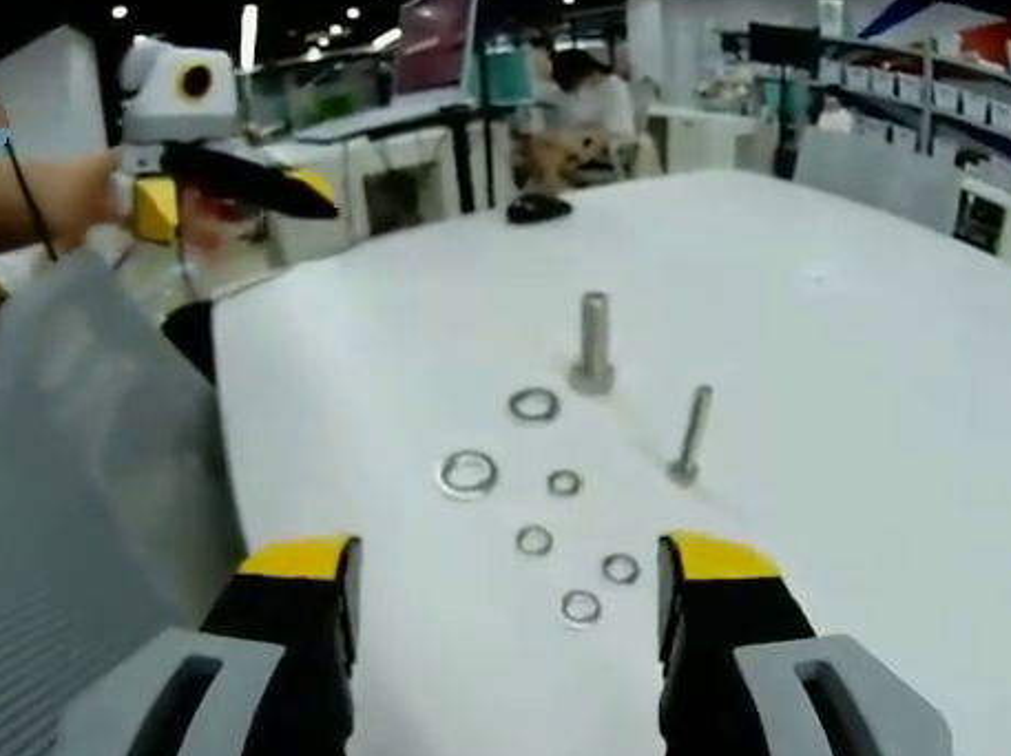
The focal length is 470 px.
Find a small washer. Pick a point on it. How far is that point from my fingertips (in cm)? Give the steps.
Where the fingertips would meet: pixel (505, 546), depth ≈ 12.5 cm
Small washer: pixel (467, 476), depth ≈ 25.6 cm
Ahead = object depth - fingertip depth = 25.6 - 12.5 = 13.1 cm
Right of the fingertips ≈ -1.7 cm
Down from the fingertips ≈ 1.9 cm
Distance = sqrt(ahead^2 + right^2 + down^2) = sqrt(13.1^2 + (-1.7)^2 + 1.9^2) = 13.3 cm
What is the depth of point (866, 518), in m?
0.184
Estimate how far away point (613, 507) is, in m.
0.227
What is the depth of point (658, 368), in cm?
33.2
